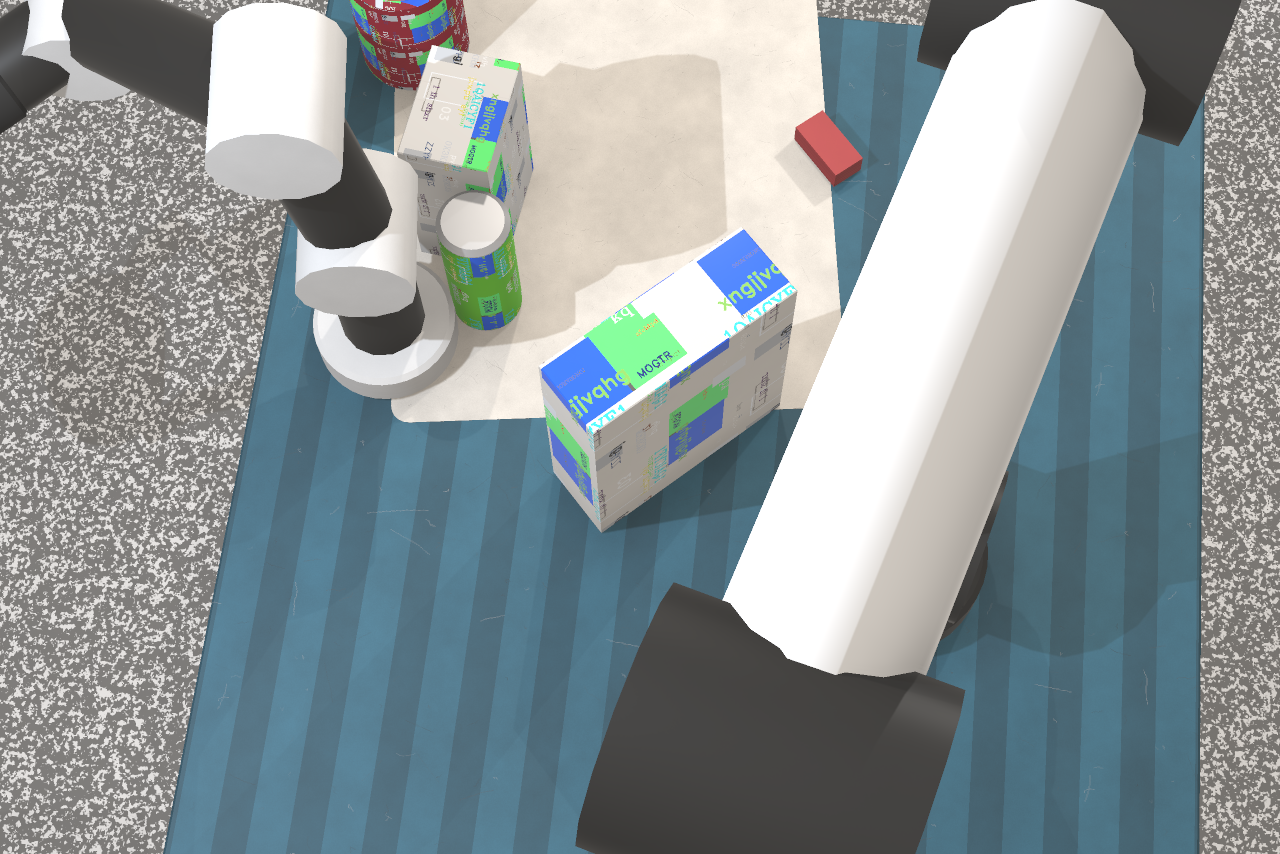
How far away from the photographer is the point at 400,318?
1.411 meters

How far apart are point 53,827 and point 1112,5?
1757mm

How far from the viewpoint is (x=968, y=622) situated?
141.6cm

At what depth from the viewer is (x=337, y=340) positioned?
4.793 feet

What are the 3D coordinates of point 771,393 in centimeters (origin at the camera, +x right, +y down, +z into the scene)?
(9.6, -2.4, 143.7)

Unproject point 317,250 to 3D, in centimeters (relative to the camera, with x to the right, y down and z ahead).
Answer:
(-21.2, -11.6, 129.7)

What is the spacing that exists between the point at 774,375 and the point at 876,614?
0.676 metres

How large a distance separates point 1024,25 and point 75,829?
172.2cm

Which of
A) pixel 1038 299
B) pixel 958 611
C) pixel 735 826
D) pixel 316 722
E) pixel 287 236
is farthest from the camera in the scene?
pixel 287 236

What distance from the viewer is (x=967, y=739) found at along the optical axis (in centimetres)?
138.5

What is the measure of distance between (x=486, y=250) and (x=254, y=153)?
264 mm

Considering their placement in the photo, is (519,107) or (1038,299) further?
(519,107)

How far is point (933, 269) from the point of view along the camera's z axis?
77.6 centimetres

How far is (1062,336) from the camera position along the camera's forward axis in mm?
1496

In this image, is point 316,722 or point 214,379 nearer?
point 316,722

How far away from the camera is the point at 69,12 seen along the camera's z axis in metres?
1.331

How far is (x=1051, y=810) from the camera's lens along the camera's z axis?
1367 millimetres
